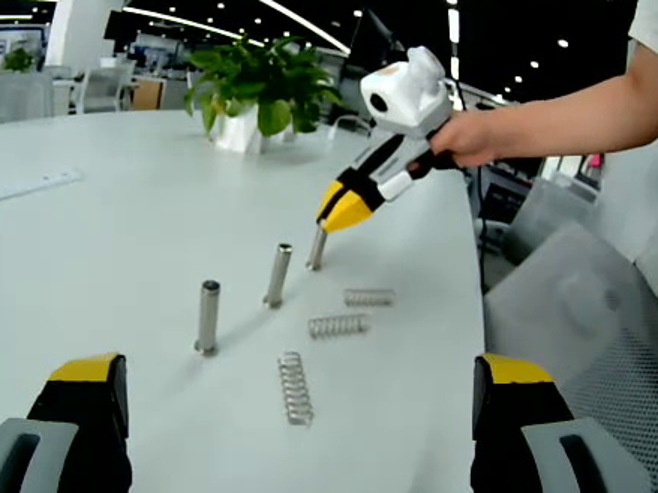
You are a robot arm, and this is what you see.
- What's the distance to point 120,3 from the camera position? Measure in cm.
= 337.0
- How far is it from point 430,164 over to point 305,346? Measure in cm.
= 20.5
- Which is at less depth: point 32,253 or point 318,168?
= point 32,253
